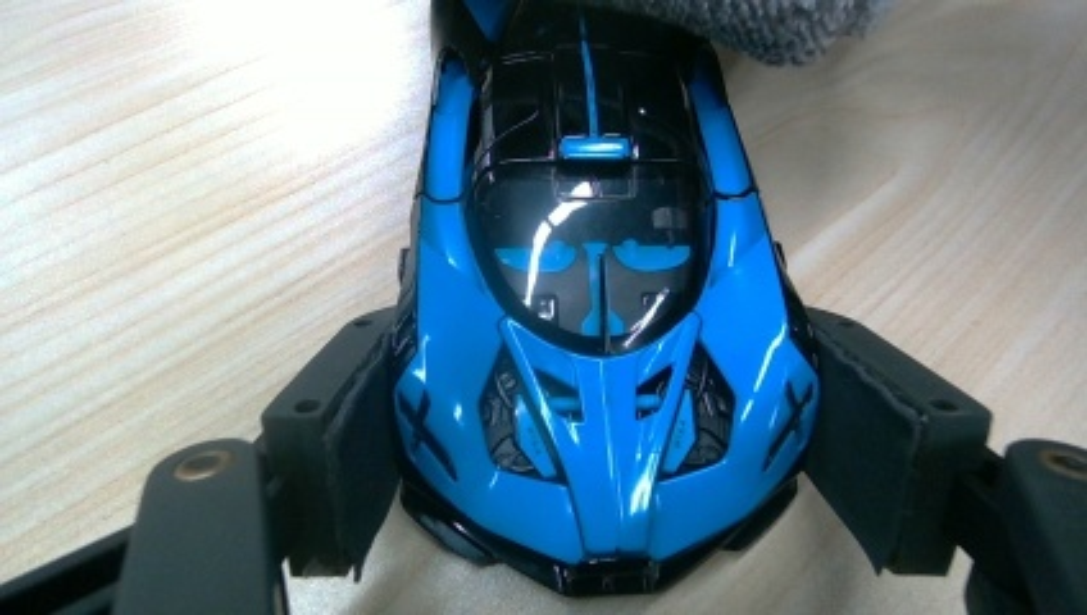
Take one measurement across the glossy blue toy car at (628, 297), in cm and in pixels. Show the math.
True size ≈ 5.7 cm
Edges: (401, 297), (796, 297)
Size in pixels = 796 − 401 = 395 px
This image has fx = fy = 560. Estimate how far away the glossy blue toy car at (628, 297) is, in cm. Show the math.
Distance from the camera = focal length × true size / size in pixels = 560 × 5.7 / 395 = 8.1 cm
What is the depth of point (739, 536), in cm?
7.7
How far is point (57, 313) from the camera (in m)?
0.118
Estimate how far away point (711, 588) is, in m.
0.092
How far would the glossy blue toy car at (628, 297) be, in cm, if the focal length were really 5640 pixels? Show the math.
Distance from the camera = focal length × true size / size in pixels = 5640 × 5.7 / 395 = 81.4 cm
